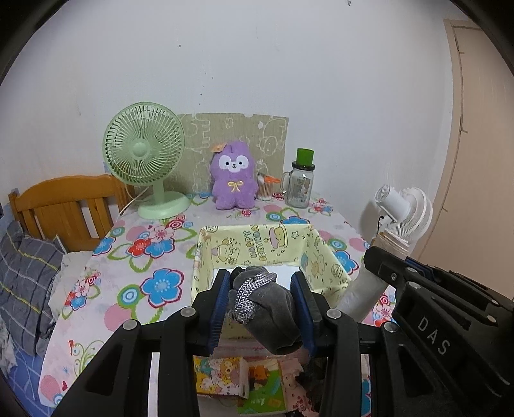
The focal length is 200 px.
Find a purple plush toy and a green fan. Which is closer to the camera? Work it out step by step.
Purple plush toy: pixel (234, 189), depth ≈ 55.7 cm
Green fan: pixel (143, 139), depth ≈ 35.8 cm
Comparison: 35.8 < 55.7
Answer: green fan
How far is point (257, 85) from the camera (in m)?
0.527
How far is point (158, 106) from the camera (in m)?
0.345
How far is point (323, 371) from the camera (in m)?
0.171
